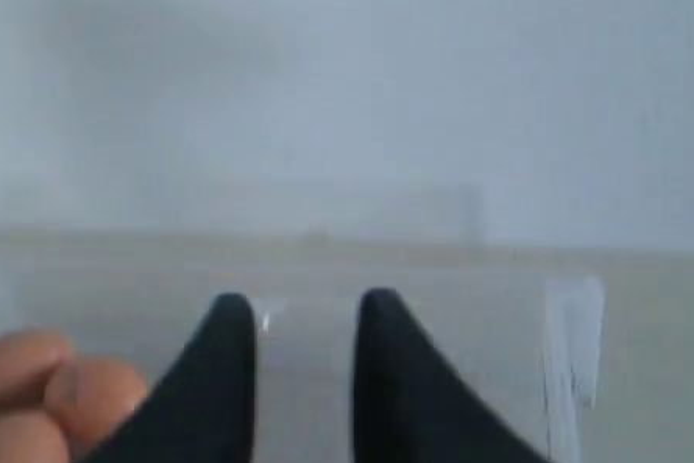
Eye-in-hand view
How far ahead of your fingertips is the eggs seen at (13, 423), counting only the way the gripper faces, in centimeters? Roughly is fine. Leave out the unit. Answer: 18
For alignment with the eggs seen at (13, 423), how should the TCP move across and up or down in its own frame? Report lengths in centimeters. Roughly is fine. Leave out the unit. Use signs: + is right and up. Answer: [-13, -17]
